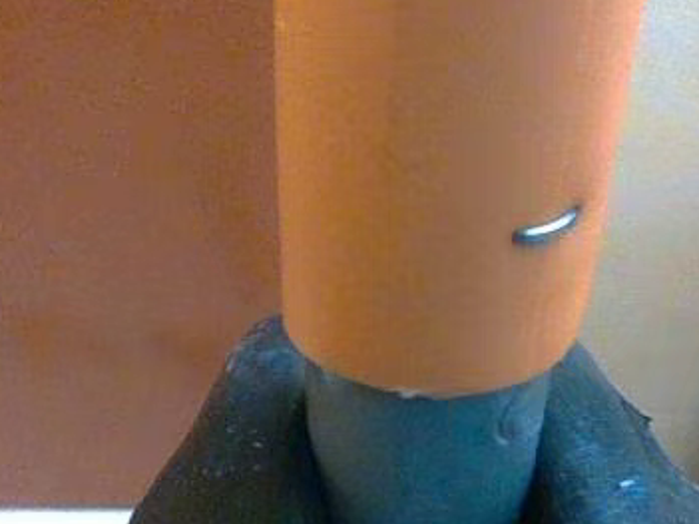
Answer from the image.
Which would the camera see as farther away: the point at (x=18, y=423) or the point at (x=375, y=403)? Use a full sentence. Answer: Comparing the point at (x=18, y=423) with the point at (x=375, y=403), the object at greater depth is the point at (x=18, y=423).
is the point at (x=64, y=415) closer than 190 cm to the camera
Write 1 for yes and 0 for no. Answer: 1
distance camera the point at (x=299, y=517)
Use a full sentence. Answer: The point at (x=299, y=517) appears at a camera distance of 6.3 cm.
From where this photo was taken, how far away is the point at (x=283, y=411)? Use a full sentence. Answer: The point at (x=283, y=411) lies at roughly 7.0 cm from the camera.
depth from camera for the point at (x=498, y=383)
Use a full sentence. Answer: The range from the camera to the point at (x=498, y=383) is 6.0 cm.
If you measured straight from the point at (x=18, y=423) to the point at (x=375, y=403) with a ruler, what would you get? Use a full sentence. Answer: From the point at (x=18, y=423) to the point at (x=375, y=403) it is 96.8 cm.
Length of the straight line joining the point at (x=498, y=383) and the point at (x=64, y=415)? Use a full sentence. Answer: The point at (x=64, y=415) lies at a distance from the point at (x=498, y=383) of about 95.6 cm.
